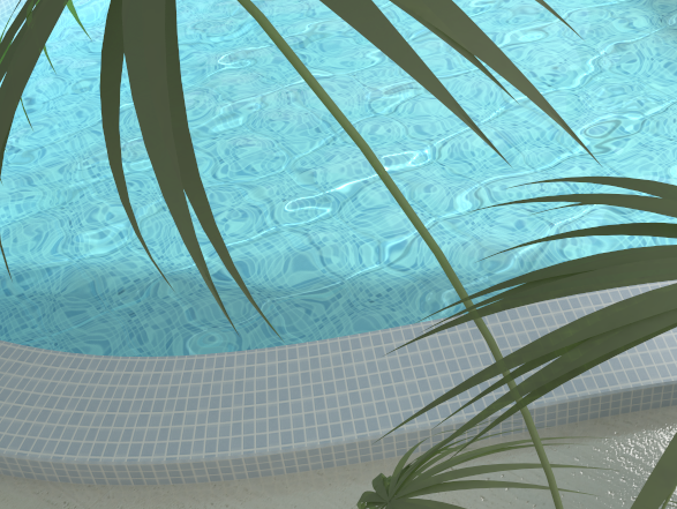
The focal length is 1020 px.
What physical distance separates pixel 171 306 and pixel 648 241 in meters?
1.53

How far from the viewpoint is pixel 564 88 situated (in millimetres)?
4042

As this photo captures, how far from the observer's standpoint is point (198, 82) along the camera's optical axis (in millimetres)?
4422

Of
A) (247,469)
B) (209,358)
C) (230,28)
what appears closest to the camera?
(247,469)

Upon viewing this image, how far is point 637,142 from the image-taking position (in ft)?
12.1

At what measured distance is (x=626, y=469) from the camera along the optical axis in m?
2.25

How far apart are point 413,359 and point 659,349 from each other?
58 cm

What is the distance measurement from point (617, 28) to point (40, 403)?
298cm

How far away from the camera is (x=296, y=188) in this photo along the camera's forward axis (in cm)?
371

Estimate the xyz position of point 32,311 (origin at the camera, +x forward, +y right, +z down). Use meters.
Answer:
(3.33, -1.00, 0.19)

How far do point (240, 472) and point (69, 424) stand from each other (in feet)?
1.45

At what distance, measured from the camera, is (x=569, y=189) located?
3.52 meters

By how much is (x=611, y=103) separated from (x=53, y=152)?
2.19 meters

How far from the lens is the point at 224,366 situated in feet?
8.31

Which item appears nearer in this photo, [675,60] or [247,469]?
[247,469]

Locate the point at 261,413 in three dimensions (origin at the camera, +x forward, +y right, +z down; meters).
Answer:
(2.39, -0.18, 0.37)

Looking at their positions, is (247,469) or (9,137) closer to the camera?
(247,469)

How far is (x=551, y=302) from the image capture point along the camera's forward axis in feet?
8.47

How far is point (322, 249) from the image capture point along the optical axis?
3.41 meters

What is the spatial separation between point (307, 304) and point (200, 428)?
89 cm

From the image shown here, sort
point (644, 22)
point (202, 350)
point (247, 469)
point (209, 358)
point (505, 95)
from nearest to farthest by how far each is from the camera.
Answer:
point (247, 469)
point (209, 358)
point (202, 350)
point (505, 95)
point (644, 22)

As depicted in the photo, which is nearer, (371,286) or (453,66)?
(371,286)

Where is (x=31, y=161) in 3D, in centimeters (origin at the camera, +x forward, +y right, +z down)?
(407, -122, -37)
